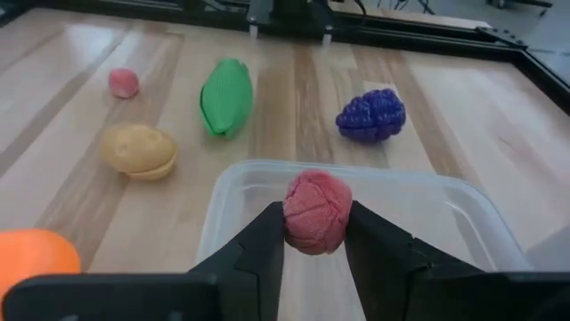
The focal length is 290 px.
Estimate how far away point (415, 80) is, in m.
0.389
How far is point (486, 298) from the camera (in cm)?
3.9
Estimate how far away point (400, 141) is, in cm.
29.7
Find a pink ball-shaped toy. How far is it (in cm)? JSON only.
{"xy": [317, 212], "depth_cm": 9.1}
